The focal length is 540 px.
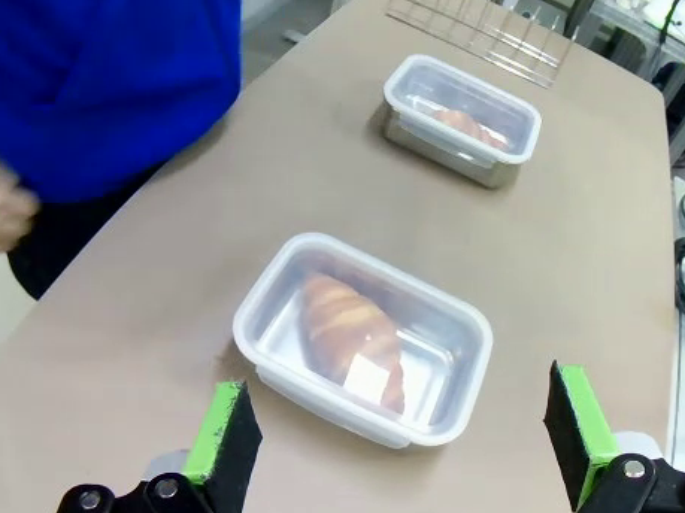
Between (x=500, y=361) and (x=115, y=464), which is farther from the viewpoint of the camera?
(x=500, y=361)

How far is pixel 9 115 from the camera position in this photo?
0.388 metres

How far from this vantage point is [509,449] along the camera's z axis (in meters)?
0.441

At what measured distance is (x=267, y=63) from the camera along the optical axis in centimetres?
223.6

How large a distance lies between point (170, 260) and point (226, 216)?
0.075 m

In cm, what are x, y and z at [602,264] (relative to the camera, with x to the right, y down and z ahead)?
(31.0, 1.2, 59.9)

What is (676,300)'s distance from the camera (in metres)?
0.768

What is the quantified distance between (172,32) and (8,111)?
162mm

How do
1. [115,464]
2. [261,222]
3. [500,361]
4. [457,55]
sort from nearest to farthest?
[115,464]
[500,361]
[261,222]
[457,55]

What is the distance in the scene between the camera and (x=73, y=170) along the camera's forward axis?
1.506 feet

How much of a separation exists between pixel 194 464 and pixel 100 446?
32.1cm

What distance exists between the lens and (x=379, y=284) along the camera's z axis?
1.527 ft

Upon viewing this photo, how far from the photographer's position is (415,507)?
39.9 centimetres

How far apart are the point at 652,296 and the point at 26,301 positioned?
1.483 metres

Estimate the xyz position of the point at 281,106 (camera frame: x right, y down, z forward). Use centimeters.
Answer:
(-7.7, -18.3, 64.8)

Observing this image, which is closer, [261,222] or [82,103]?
[82,103]

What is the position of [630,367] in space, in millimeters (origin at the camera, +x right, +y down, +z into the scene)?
(306, 123, 516)

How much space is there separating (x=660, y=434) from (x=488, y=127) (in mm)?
442

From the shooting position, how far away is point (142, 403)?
1.333 feet

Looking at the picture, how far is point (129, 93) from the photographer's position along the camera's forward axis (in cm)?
44.2

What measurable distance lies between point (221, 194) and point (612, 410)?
0.455 m

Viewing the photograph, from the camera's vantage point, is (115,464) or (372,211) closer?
(115,464)

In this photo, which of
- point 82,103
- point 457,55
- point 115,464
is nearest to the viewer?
point 115,464
